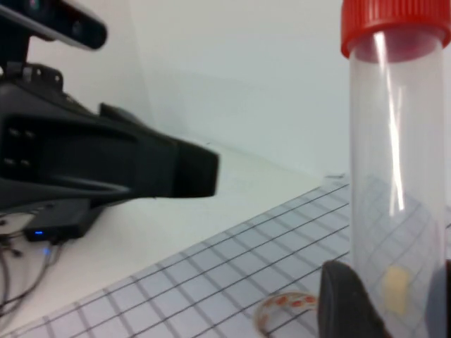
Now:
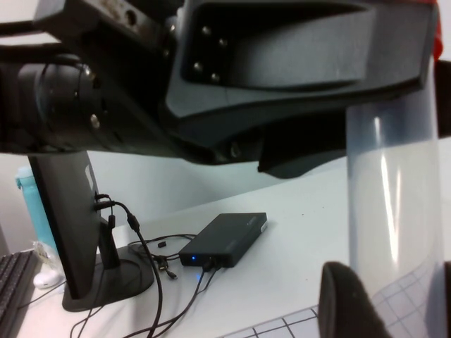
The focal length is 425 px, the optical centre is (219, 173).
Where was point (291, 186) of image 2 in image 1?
hidden
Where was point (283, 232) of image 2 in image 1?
hidden
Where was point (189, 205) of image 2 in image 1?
hidden
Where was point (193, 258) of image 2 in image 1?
[39, 232]
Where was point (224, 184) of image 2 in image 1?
hidden
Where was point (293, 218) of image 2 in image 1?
hidden
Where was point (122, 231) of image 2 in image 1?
out of view
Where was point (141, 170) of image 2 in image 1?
out of view
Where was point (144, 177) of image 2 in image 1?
out of view
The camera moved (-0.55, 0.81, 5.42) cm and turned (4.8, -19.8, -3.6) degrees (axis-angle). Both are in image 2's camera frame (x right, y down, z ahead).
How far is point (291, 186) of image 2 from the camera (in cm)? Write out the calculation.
Same point in image 1: hidden, so can't triangulate
Depth by eye ≈ 129.0 cm
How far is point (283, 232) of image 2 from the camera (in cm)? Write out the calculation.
Same point in image 1: hidden, so can't triangulate
Depth by eye ≈ 98.1 cm
